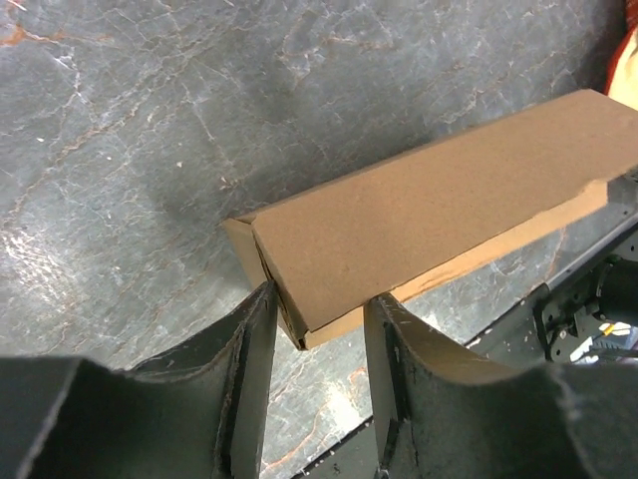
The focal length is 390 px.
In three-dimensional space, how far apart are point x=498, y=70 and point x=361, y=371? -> about 10.1 inches
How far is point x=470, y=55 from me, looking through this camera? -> about 11.5 inches
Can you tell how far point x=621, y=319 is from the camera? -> about 14.6 inches
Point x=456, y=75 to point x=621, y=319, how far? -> about 11.2 inches
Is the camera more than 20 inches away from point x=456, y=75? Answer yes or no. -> no
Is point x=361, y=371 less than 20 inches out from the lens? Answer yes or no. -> yes
